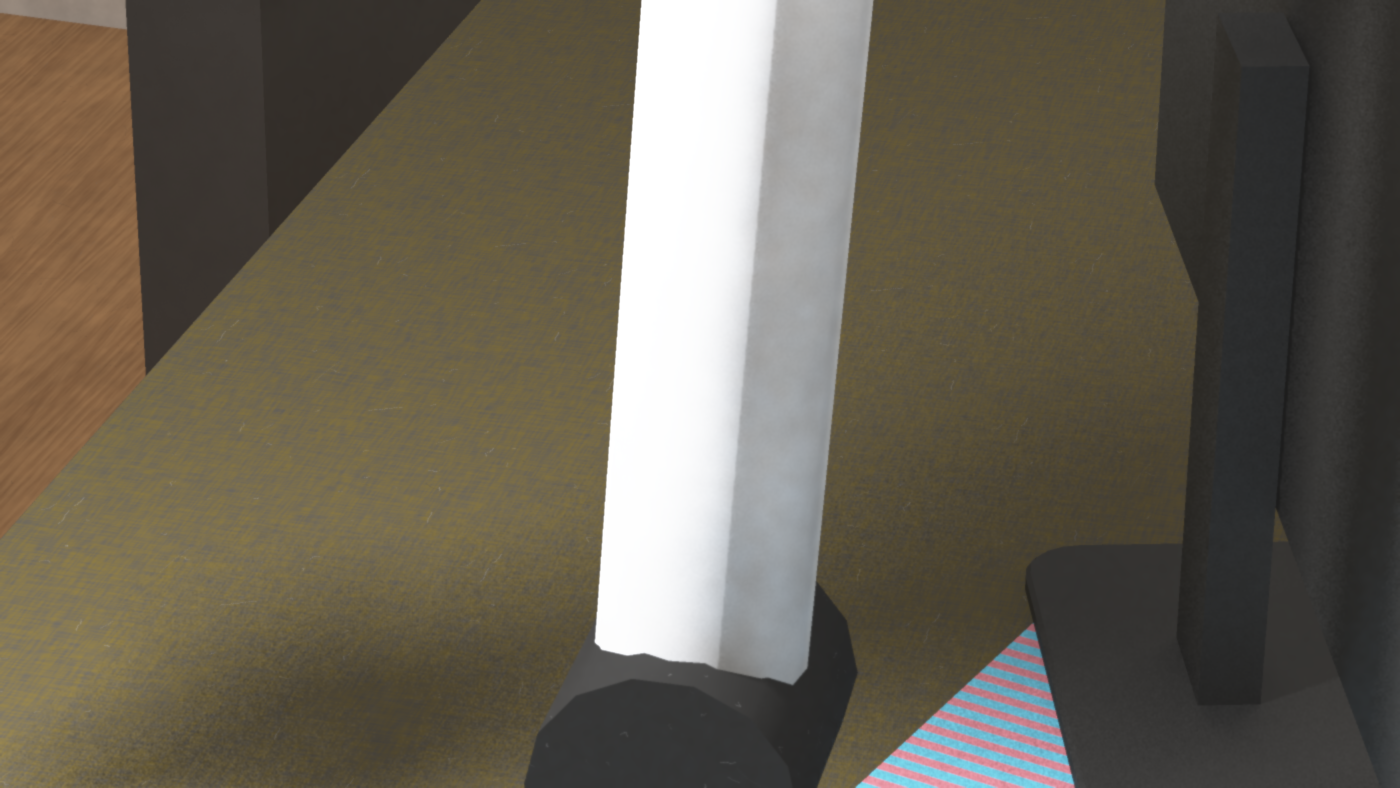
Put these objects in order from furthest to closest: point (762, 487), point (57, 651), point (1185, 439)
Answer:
point (1185, 439) > point (57, 651) > point (762, 487)

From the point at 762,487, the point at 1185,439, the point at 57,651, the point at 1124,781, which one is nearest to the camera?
the point at 762,487

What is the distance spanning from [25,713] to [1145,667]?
44.6 cm

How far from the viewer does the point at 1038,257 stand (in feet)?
6.841

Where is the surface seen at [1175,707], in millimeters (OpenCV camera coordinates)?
(187, 123, 1670)

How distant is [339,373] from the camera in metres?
1.961

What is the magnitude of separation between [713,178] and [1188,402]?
0.693 meters

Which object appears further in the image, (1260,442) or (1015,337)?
(1015,337)

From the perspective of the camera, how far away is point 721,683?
135.8cm

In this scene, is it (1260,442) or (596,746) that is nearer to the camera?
(596,746)

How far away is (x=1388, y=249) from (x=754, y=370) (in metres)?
0.247

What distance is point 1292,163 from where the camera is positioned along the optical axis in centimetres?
157.1

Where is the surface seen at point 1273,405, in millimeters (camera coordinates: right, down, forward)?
(218, 4, 1615)

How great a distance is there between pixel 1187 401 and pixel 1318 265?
0.394 metres

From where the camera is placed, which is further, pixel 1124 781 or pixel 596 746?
pixel 1124 781

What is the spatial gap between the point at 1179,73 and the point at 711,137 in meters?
0.611

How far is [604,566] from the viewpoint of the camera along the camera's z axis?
4.531ft

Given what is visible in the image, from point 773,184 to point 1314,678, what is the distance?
0.494m

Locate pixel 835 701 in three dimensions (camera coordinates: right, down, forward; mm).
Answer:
(45, 103, 1417)

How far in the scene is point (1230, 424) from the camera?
1.618m

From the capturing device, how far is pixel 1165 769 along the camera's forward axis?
1628 millimetres

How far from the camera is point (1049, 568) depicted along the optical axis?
177.3 cm

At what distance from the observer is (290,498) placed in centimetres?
184.8
